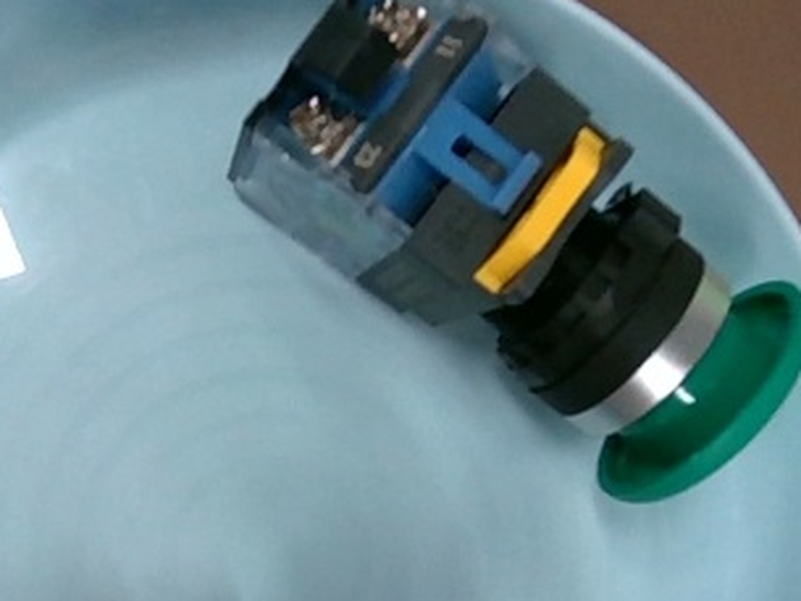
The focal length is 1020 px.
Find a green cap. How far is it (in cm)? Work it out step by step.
Position in the image: (697, 429)
Edges: (688, 378), (752, 436)
Size in the image = sqrt((752 - 688)^2 + (436 - 378)^2) = 86 px
Real size ≈ 1.2 cm
Distance from the camera = focal length * real size / size in the image = 1020 * 1.2 / 86 = 14.2 cm
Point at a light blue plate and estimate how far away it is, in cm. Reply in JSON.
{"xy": [3, 434], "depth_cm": 15.9}
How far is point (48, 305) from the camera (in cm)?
15.8
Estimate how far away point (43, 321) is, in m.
0.158
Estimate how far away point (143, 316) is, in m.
0.159
